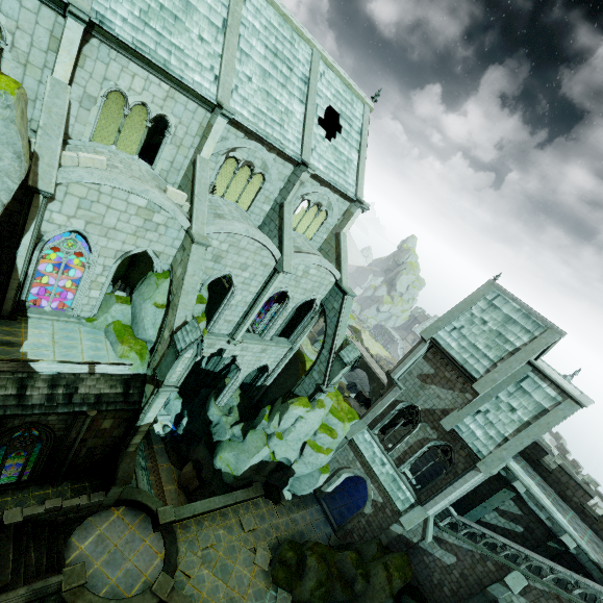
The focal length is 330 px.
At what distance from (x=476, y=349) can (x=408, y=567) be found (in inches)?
589

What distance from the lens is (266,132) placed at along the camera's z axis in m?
18.2

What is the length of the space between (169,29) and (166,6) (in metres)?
0.91

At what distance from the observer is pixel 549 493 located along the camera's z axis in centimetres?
2265

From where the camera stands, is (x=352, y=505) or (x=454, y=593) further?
(x=352, y=505)

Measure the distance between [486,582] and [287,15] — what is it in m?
35.3

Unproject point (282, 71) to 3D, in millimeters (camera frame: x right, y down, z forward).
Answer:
(-1101, -12999, 19330)

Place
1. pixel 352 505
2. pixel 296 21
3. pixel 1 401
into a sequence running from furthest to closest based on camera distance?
pixel 352 505, pixel 296 21, pixel 1 401

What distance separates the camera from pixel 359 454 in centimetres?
2561

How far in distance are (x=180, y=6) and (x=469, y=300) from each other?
23.3 meters

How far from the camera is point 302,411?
23163mm

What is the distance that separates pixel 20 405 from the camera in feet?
41.7

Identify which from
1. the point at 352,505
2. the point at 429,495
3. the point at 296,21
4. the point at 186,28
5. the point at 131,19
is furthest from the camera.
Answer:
the point at 352,505

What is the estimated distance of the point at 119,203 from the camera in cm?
1348

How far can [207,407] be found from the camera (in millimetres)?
26927

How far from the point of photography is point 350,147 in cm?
2410

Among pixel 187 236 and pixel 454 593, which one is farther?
pixel 454 593

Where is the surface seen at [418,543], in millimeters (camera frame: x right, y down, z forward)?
(7870, 16412, 22303)

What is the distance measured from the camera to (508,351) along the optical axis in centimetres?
2162

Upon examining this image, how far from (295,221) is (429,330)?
1392 centimetres

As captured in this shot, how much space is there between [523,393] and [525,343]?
3179mm

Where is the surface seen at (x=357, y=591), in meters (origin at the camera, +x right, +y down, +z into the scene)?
(3.50, 18.18, 20.40)

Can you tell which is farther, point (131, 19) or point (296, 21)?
point (296, 21)
